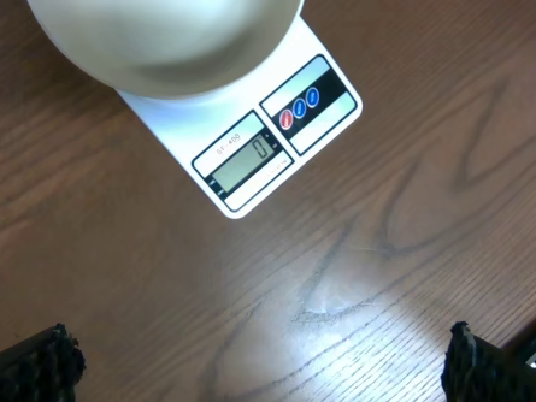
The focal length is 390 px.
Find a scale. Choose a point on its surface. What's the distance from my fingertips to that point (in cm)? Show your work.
Where the fingertips would meet: at (262, 355), depth ≈ 9.5 cm
Scale: at (242, 132), depth ≈ 31.7 cm
Ahead = object depth − fingertip depth = 31.7 − 9.5 = 22.2 cm
Right of the fingertips ≈ -1.9 cm
Down from the fingertips ≈ -10.1 cm
Distance = √(ahead² + right² + down²) = √(22.2² + (-1.9)² + (-10.1)²) = 24.5 cm
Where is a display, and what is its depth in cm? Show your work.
Position in the image: (255, 152)
Opposite edges: (219, 183), (268, 142)
Size in pixels = √((268 − 219)² + (183 − 142)²) = 64 px
Physical size ≈ 5.2 cm
Distance = focal length × physical size / size in pixels = 390 × 5.2 / 64 = 31.7 cm
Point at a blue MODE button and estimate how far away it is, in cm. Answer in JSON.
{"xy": [312, 95], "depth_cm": 32.4}
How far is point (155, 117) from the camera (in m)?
0.308
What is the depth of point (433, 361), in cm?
36.7
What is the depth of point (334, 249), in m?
0.350
